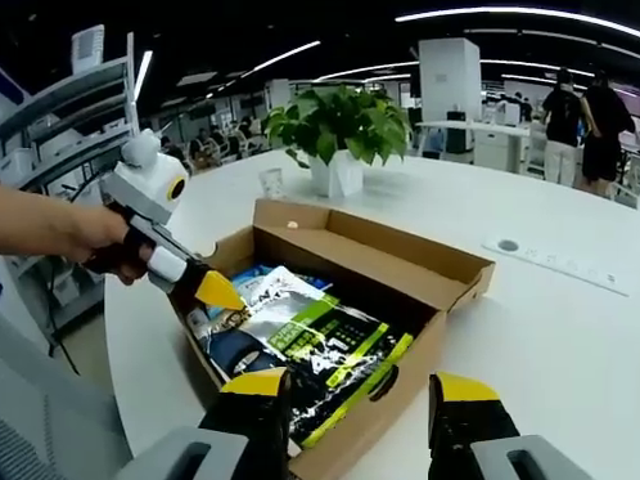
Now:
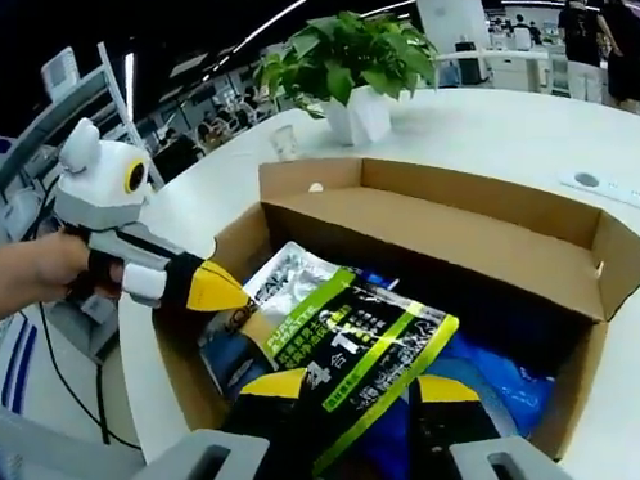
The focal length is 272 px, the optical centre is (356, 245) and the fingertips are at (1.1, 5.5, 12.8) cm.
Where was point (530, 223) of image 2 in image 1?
[440, 269]
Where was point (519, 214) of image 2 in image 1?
[433, 263]
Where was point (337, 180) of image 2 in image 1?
[308, 222]
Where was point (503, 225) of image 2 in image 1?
[421, 269]
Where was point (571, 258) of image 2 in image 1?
[454, 287]
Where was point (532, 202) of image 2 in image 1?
[443, 255]
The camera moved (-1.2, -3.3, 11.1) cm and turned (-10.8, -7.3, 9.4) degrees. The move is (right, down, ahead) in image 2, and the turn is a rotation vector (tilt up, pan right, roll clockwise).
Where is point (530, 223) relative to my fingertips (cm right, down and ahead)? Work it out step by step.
Same point in image 1: (440, 269)
Lens distortion: too large to triangulate
Depth by eye ≈ 22.1 cm
Right of the camera ≈ 16.5 cm
Down from the camera ≈ -2.2 cm
From the fingertips = (right, down, depth) - fingertips = (16.5, -2.2, 22.1) - (1.1, 5.5, 12.8) = (15.4, -7.7, 9.3) cm
Between the fingers? no
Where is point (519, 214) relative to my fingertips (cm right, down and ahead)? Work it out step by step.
Same point in image 1: (433, 263)
Lens distortion: too large to triangulate
Depth by eye ≈ 22.6 cm
Right of the camera ≈ 15.6 cm
Down from the camera ≈ -3.0 cm
From the fingertips = (right, down, depth) - fingertips = (15.6, -3.0, 22.6) - (1.1, 5.5, 12.8) = (14.5, -8.5, 9.8) cm
Between the fingers? no
